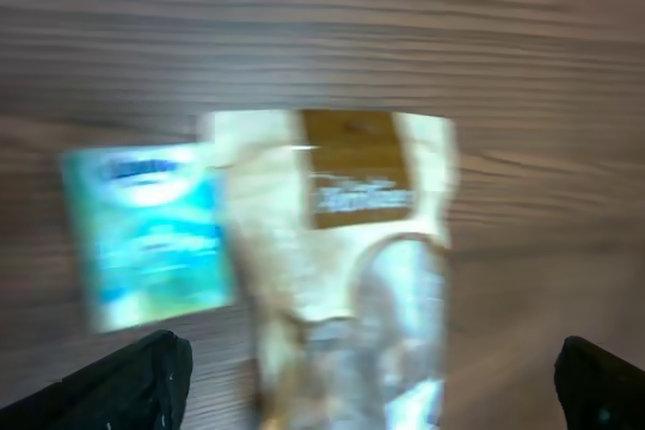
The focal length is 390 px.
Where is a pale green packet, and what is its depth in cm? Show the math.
Position in the image: (141, 190)
Endpoints: (134, 147), (167, 317)
Size in pixels = √((167 - 134)² + (317 - 147)²) = 173 px
Physical size ≈ 7.1 cm
Distance = focal length · physical size / size in pixels = 390 · 7.1 / 173 = 16.0 cm
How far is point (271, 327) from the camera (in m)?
0.204
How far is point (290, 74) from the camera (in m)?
0.205
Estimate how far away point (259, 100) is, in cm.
19.8
